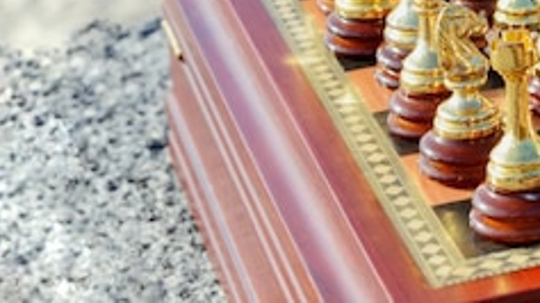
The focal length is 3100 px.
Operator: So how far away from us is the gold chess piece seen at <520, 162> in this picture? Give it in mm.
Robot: about 791 mm
